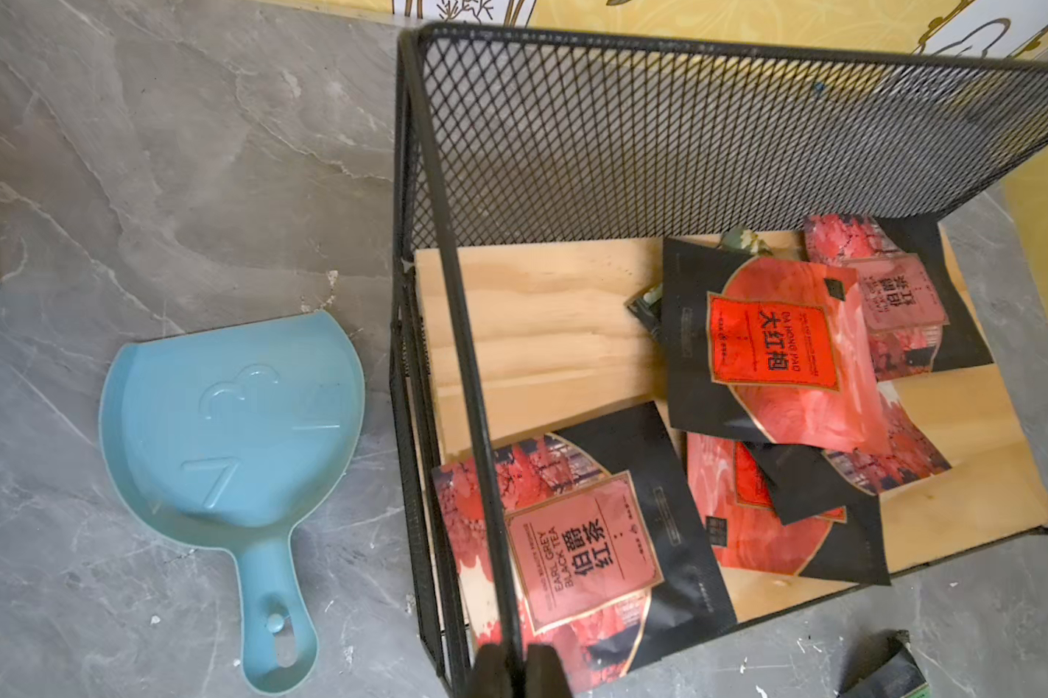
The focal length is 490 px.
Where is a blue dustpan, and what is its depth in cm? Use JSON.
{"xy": [232, 411], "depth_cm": 30.7}
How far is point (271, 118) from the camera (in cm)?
36.3
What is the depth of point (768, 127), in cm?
17.9
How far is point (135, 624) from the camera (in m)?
0.273
